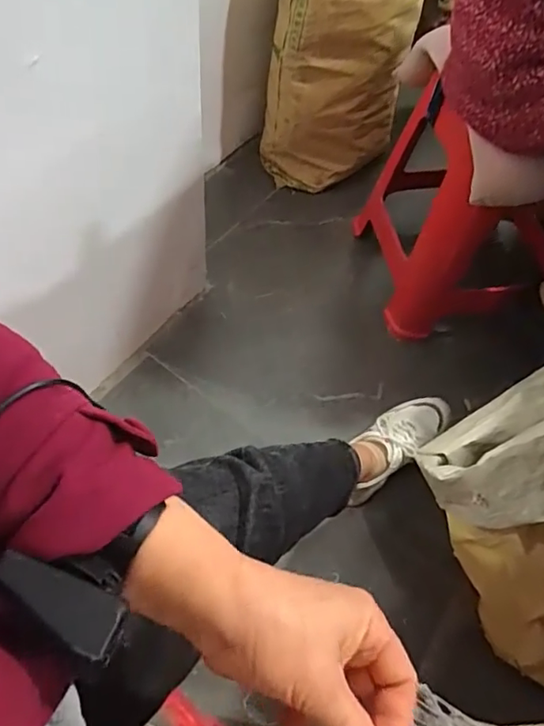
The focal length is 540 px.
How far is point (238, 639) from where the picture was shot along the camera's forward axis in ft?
0.914

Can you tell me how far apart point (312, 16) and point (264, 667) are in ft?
3.827

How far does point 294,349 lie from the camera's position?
3.798 ft

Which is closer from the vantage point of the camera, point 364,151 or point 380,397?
point 380,397

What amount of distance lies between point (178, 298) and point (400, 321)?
18.73 inches

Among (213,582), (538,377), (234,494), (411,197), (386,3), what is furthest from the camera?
(411,197)

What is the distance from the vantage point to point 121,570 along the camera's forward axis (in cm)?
28.9

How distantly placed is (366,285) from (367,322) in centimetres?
10.7

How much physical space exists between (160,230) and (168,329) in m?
0.275

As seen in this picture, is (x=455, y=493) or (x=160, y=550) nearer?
(x=160, y=550)

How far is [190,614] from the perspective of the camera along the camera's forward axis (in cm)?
28.5

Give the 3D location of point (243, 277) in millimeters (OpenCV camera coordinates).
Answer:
(-65, -197, 1238)

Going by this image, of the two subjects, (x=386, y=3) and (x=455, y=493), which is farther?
(x=386, y=3)

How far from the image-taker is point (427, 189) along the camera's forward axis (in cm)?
130.7

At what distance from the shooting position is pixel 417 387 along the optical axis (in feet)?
3.734

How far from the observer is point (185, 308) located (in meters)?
1.199

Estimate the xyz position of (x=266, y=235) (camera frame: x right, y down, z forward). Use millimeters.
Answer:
(-13, -315, 1314)

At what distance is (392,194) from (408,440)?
67.6 cm

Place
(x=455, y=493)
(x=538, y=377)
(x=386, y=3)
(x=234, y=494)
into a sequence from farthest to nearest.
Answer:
1. (x=386, y=3)
2. (x=538, y=377)
3. (x=455, y=493)
4. (x=234, y=494)

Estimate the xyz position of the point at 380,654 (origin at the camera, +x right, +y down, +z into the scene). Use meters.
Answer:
(0.058, 0.155, 0.312)

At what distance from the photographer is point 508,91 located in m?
0.731

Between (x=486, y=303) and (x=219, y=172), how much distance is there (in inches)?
28.82

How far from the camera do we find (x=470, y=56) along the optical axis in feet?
2.518
